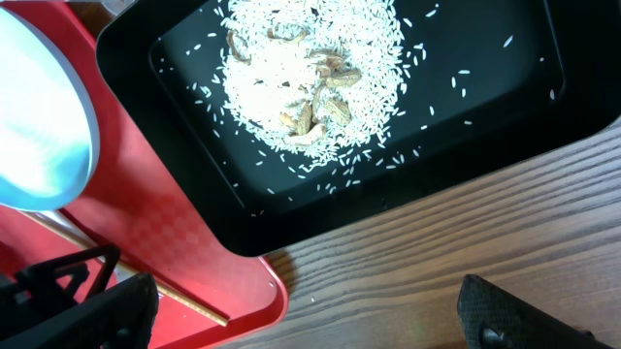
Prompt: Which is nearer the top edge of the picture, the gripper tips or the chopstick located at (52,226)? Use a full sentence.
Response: The chopstick located at (52,226) is closer to the top edge than the gripper tips.

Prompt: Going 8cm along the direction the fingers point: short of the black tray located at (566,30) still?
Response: yes

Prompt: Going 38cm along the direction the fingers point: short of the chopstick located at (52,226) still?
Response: no

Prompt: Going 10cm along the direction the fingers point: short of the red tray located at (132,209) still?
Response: yes

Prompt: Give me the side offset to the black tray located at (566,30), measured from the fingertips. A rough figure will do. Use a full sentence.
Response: Lining my fingers up with the black tray located at (566,30) takes a sideways move of 15cm to the right.

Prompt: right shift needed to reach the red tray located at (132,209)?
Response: no

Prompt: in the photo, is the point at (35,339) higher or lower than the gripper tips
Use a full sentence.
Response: The point at (35,339) is lower in the photo.

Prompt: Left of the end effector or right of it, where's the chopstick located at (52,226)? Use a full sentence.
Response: To grasp the chopstick located at (52,226), the jaws have to slide left.

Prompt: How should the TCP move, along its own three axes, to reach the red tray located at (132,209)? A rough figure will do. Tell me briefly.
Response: Go 17cm to the left, 9cm down and 19cm forward.

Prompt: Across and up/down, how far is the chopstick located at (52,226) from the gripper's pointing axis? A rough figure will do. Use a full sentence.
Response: It's 26cm to the left and 11cm down in the gripper's frame.

